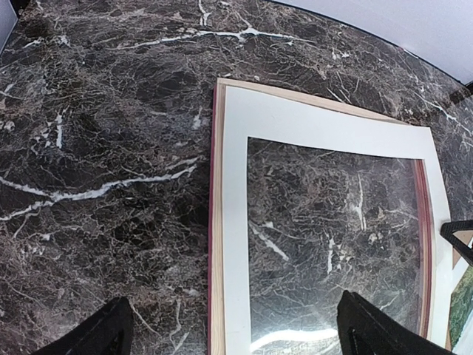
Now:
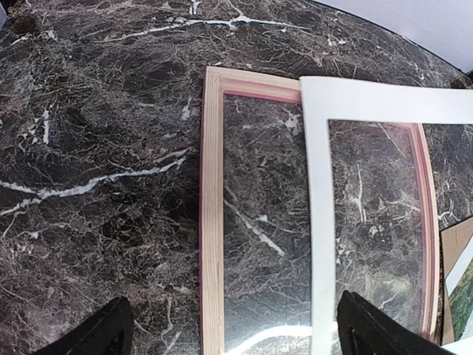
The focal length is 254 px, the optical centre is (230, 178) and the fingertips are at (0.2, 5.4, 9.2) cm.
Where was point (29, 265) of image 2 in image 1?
[40, 266]
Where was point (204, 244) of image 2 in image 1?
[214, 248]
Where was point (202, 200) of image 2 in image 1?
[212, 206]
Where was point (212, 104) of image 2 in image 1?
[223, 115]
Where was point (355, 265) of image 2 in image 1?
[355, 270]
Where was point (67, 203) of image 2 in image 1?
[80, 207]
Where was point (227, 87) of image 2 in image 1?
[237, 99]
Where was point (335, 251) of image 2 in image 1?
[337, 257]
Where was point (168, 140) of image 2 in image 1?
[179, 148]
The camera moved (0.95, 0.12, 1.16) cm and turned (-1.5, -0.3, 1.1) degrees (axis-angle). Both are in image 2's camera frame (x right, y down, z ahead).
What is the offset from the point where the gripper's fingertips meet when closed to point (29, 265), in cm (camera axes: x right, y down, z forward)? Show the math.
Match in image 1: (40, 266)
Lens distortion: too large to triangulate
Depth: about 17.7 cm
Right of the camera: about -18.8 cm
Down from the camera: about 8.1 cm
From the fingertips = (right, down, depth) - fingertips = (-18.8, 8.1, 17.7) - (0.2, 5.4, 9.2) = (-19.0, 2.7, 8.5) cm
Between the fingers? no
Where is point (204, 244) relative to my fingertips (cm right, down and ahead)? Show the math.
Match in image 1: (214, 248)
Lens distortion: small
Without the rotation = (214, 248) rotated by (1.5, 0.3, -1.1) degrees = (217, 241)
Disparity in x = 217 - 204 = 13 px
Pixels from centre = 217 - 230 = -13 px
Depth = (focal length * move right - pixels from centre * move ahead) / disparity = (254 * 0.95 - (-13) * 1.16) / 13 = (241.3 - (-15.08)) / 13 = 256.38 / 13 = 19.7 cm
Right of the camera = (x - centre x) * depth / focal length = (204 - 230) * 19.7 / 254 = -2.0 cm
Down from the camera = (y - centre y) * depth / focal length = (244 - 178) * 19.7 / 254 = 5.1 cm
From the fingertips = (right, down, depth) - fingertips = (-2.0, 5.1, 19.7) - (0.2, 5.4, 9.2) = (-2.2, -0.3, 10.5) cm
Between the fingers? no
